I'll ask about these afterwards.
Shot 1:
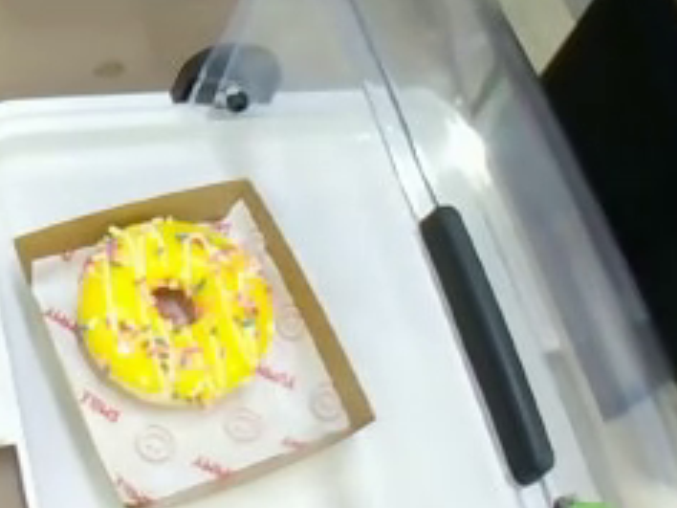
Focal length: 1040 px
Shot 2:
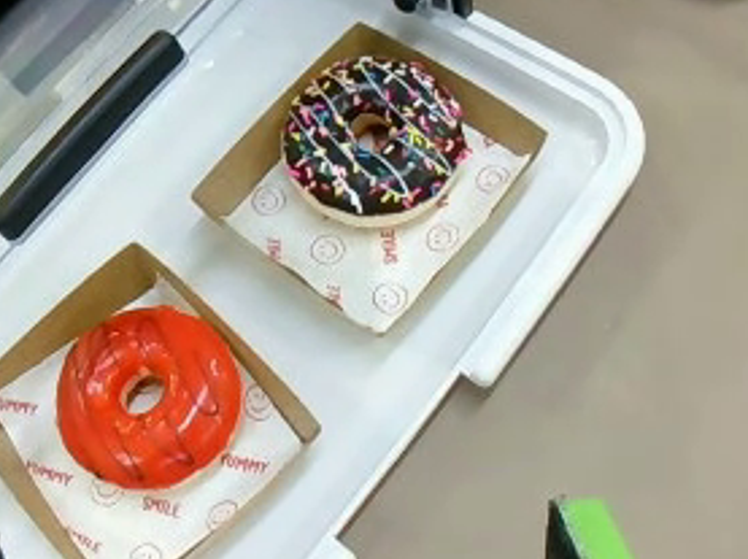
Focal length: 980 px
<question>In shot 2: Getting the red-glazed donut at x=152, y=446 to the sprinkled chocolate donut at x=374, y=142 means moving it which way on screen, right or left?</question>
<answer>right</answer>
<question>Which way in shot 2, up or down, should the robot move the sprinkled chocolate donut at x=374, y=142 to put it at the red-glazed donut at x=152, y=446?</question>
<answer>down</answer>
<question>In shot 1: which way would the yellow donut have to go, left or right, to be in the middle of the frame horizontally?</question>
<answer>right</answer>
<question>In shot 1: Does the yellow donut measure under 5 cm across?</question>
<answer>no</answer>
